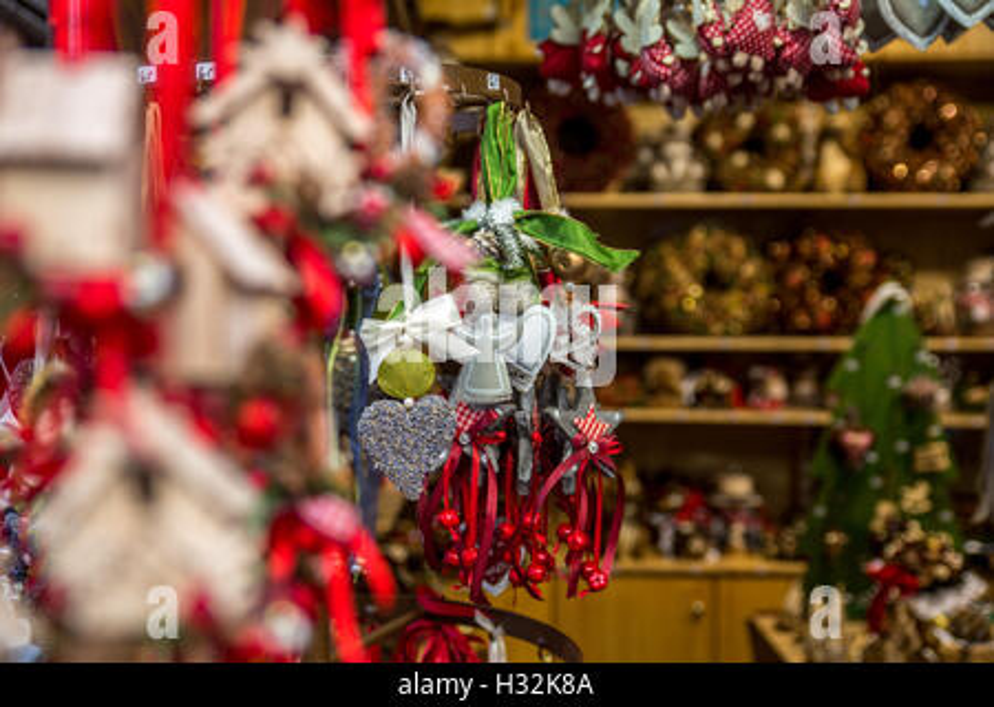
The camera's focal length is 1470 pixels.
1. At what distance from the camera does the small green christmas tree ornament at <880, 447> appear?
73.8 inches
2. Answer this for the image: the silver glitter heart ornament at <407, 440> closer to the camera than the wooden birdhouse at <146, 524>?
no
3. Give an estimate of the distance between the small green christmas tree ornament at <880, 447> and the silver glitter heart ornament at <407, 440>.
41.8 inches
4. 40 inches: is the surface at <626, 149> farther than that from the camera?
yes
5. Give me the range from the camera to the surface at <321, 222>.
27.5 inches
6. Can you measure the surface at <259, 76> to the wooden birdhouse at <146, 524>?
8.4 inches
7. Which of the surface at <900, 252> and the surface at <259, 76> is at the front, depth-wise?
the surface at <259, 76>
